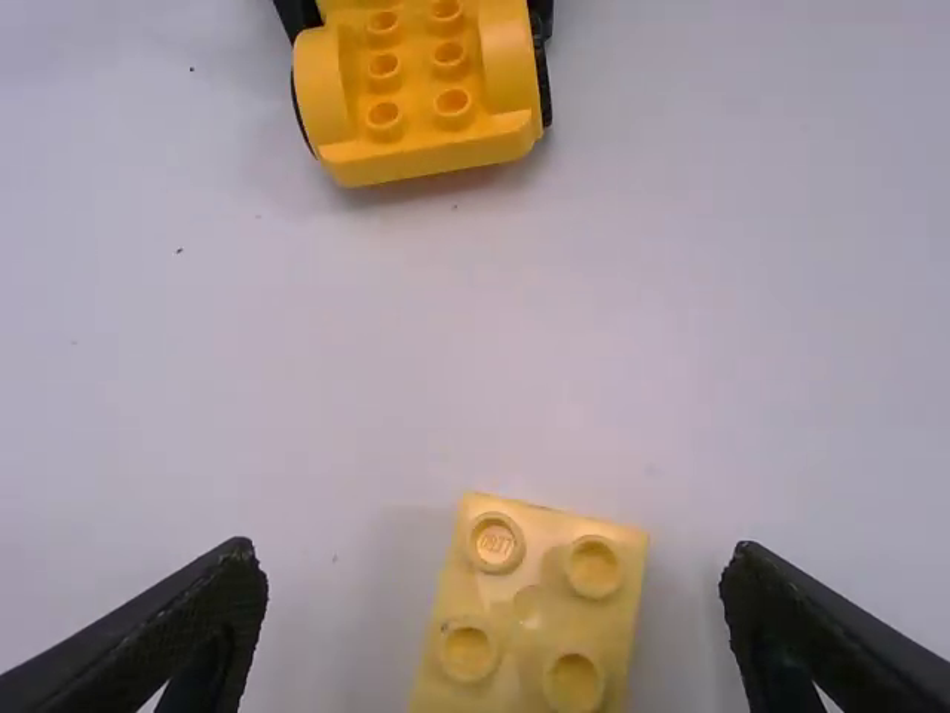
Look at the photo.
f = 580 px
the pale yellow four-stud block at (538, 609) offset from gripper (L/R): right 0.3 inches
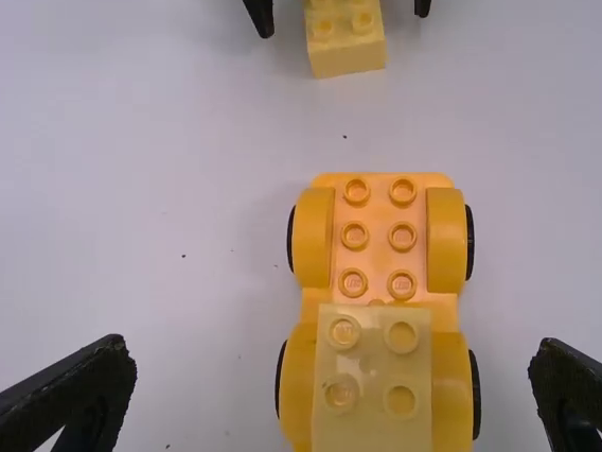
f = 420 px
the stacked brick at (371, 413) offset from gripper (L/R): right 0.4 inches
